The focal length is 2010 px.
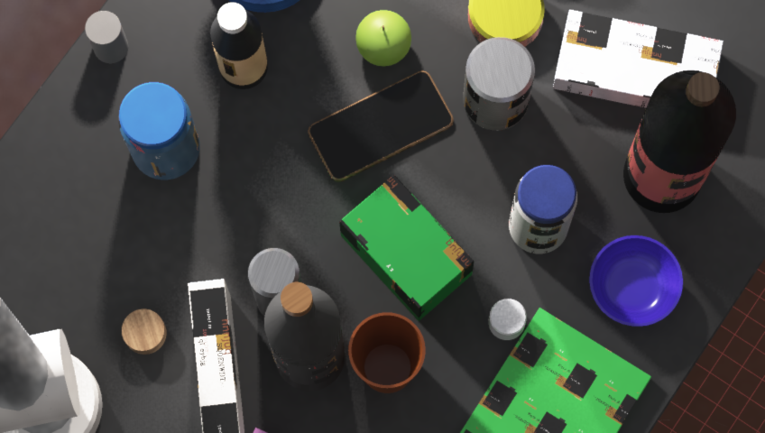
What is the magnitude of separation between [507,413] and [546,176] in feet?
0.870

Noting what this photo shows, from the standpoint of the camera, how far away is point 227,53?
215.3 centimetres

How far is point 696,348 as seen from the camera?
2.185 metres

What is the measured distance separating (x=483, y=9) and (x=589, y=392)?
44.4cm

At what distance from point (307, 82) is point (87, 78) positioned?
24.8 centimetres

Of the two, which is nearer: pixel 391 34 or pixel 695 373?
pixel 391 34

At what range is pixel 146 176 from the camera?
223.9 centimetres

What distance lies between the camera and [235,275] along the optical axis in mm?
2209

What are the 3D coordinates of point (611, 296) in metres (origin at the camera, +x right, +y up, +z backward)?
(0.250, -0.087, -2.195)

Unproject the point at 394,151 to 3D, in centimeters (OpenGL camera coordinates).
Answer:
(1.4, 7.3, -223.5)

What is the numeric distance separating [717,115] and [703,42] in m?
0.282

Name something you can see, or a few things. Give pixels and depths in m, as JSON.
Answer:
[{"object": "bottle", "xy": [305, 336], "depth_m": 1.966}, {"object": "cylinder", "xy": [106, 36], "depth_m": 2.212}]

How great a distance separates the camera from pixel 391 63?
2.239 m

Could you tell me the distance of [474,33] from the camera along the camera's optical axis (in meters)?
2.268

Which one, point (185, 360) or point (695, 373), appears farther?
point (695, 373)

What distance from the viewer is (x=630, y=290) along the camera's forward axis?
7.209 feet

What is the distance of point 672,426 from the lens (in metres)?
2.977
